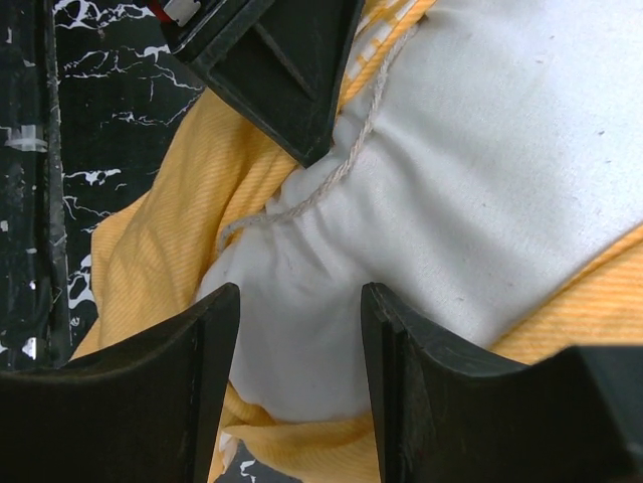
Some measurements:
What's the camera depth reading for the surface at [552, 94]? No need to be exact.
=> 5 inches.
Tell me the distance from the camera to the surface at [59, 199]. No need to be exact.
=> 12 inches.
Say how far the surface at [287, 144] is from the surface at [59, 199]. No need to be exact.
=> 9 inches.
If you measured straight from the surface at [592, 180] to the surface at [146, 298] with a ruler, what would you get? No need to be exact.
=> 8 inches.
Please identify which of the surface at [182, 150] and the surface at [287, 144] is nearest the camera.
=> The surface at [287, 144].
